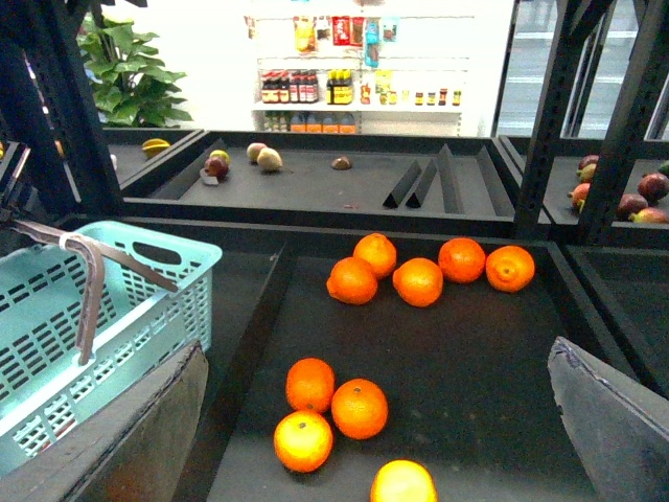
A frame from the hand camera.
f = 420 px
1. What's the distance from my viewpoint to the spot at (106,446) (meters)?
0.066 m
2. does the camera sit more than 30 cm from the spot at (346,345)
yes
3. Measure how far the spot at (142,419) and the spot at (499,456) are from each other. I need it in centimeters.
59.1 cm
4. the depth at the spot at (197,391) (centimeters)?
9.4 cm
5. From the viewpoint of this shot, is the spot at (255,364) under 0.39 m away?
no
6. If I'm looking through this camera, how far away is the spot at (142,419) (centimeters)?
7.4 cm
